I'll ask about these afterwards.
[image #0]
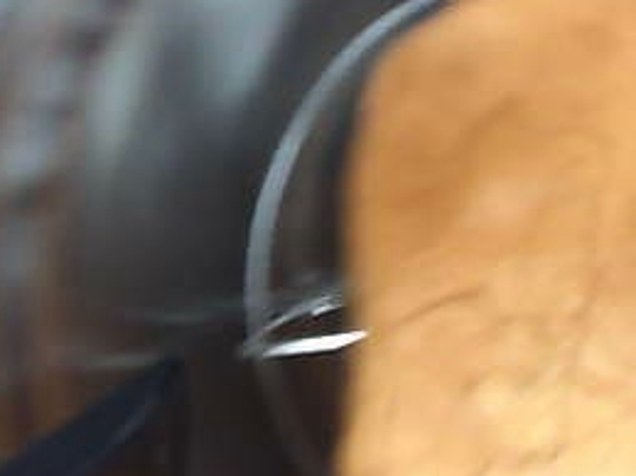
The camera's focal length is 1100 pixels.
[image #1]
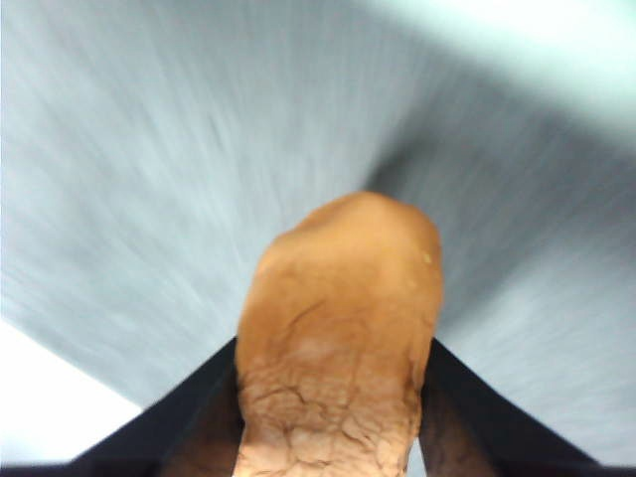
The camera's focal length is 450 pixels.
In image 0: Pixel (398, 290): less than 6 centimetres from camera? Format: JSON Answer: {"result": false}
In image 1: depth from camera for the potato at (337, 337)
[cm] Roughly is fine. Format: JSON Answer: {"result_cm": 9}
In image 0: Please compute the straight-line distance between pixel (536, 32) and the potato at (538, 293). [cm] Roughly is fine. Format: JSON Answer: {"result_cm": 3}
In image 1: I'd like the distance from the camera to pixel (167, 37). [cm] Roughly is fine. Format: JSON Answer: {"result_cm": 16}
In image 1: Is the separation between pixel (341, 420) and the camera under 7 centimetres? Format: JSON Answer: {"result": false}
